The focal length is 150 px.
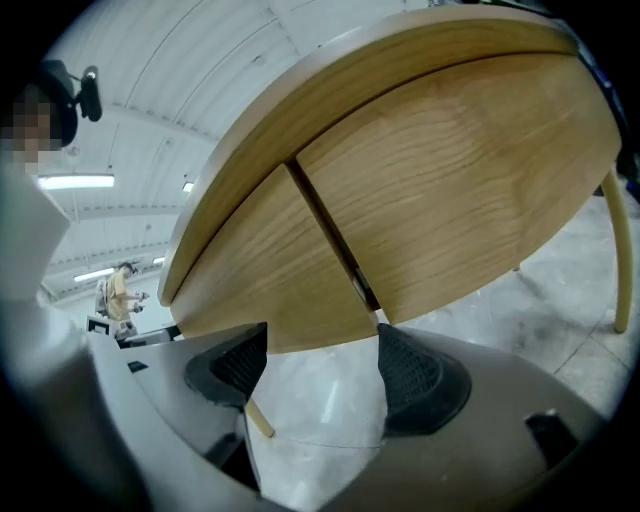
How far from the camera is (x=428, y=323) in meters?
0.42

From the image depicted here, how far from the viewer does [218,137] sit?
1883mm

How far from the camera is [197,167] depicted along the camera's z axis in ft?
7.06
